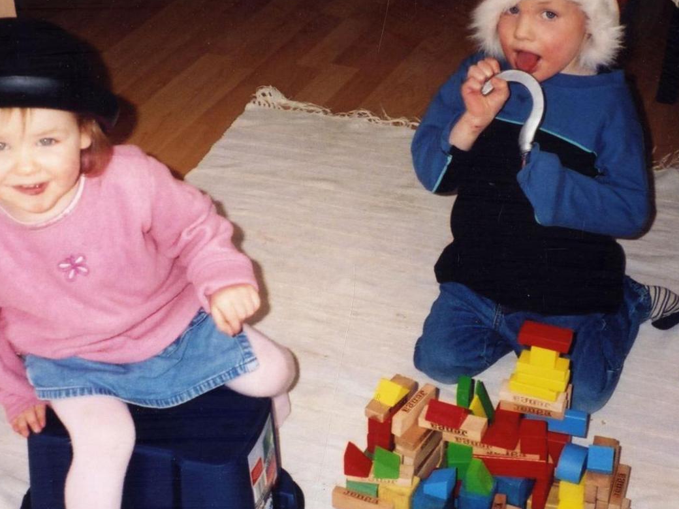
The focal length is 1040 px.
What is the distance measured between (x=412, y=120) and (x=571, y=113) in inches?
33.4

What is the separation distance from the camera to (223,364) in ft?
4.02

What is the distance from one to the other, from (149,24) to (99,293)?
5.13 feet

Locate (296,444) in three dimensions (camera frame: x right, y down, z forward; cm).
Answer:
(-6, 26, 143)

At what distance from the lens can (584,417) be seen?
1.30m

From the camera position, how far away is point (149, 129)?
2161 mm

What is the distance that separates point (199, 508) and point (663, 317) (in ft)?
2.67

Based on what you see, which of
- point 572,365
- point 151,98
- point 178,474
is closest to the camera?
point 178,474

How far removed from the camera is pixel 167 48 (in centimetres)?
249

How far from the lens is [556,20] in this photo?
128cm

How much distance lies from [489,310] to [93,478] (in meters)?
0.63

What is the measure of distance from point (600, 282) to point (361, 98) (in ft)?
3.11

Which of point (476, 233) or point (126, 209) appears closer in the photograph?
point (126, 209)

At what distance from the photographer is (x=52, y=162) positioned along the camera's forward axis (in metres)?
1.09

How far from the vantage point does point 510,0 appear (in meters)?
1.28

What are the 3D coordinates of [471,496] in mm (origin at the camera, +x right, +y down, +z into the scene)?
(158, 289, 1241)

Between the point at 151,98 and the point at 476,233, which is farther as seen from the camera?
the point at 151,98

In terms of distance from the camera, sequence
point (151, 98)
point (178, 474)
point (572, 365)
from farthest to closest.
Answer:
1. point (151, 98)
2. point (572, 365)
3. point (178, 474)

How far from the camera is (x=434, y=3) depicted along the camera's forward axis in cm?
273

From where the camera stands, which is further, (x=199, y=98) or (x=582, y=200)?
(x=199, y=98)

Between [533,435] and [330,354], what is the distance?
417mm

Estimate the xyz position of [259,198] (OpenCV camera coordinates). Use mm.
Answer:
(-148, -103, 1932)

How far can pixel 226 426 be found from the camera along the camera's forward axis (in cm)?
119
